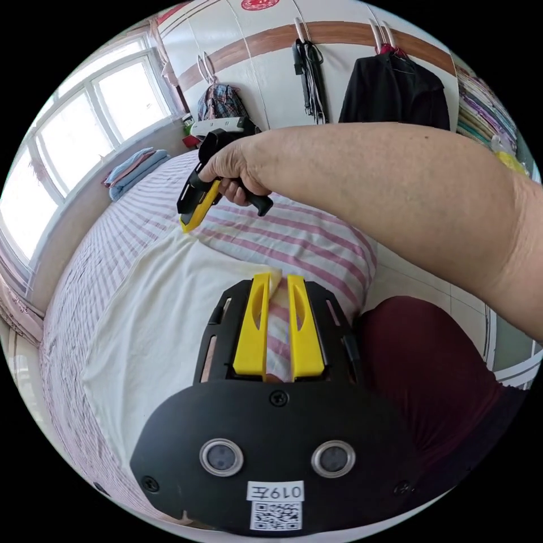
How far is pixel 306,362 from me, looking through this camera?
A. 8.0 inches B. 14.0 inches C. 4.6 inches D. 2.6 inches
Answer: D
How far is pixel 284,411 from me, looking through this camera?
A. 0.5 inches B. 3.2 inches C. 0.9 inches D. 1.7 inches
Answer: D
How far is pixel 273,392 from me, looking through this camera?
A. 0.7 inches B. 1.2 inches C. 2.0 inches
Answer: C
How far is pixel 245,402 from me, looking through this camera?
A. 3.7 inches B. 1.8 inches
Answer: B
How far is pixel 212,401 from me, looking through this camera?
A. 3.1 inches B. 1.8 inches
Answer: B
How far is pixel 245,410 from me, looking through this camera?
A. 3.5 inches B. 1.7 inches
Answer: B
